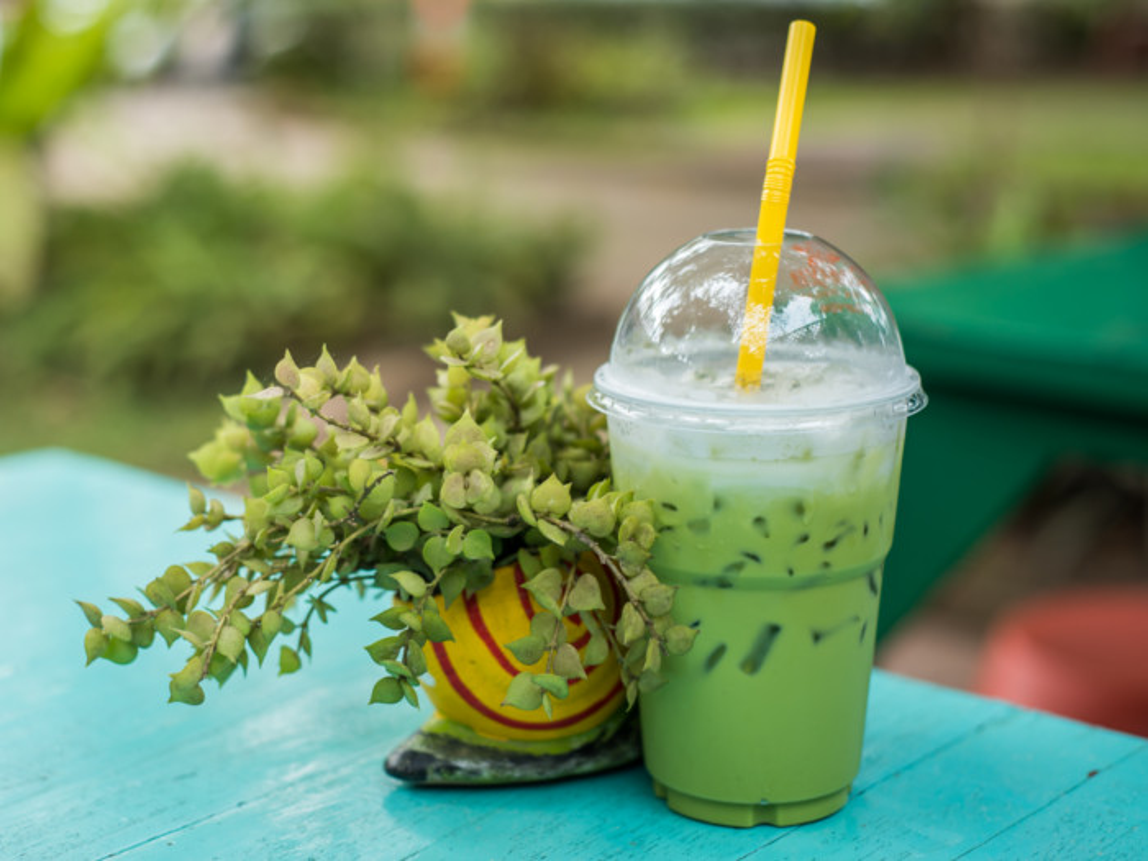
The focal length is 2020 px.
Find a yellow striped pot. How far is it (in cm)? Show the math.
Location: (496, 666)
Opposite edges: (438, 609), (612, 714)
Span in pixels = sqrt((612 - 438)^2 + (714 - 609)^2) = 203 px
Actual span ≈ 6.1 cm
Distance from the camera = focal length * actual span / span in pixels = 2020 * 6.1 / 203 = 60.7 cm
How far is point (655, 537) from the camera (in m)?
0.577
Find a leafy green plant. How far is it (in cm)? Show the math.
Location: (409, 523)
Opposite edges: (79, 602), (650, 504)
Span in pixels = sqrt((650 - 79)^2 + (602 - 504)^2) = 579 px
Actual span ≈ 16.9 cm
Distance from the camera = focal length * actual span / span in pixels = 2020 * 16.9 / 579 = 59.0 cm
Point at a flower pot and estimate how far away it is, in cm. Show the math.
Location: (501, 727)
Opposite edges: (428, 684), (635, 727)
Span in pixels = sqrt((635 - 428)^2 + (727 - 684)^2) = 211 px
Actual span ≈ 6.4 cm
Distance from the camera = focal length * actual span / span in pixels = 2020 * 6.4 / 211 = 61.3 cm
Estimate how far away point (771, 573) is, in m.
0.577
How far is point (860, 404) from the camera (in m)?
0.570
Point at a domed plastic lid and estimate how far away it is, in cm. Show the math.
Location: (801, 345)
Opposite edges: (614, 341), (899, 335)
Span in pixels = sqrt((899 - 614)^2 + (341 - 335)^2) = 285 px
Actual span ≈ 8.4 cm
Distance from the camera = focal length * actual span / span in pixels = 2020 * 8.4 / 285 = 59.5 cm
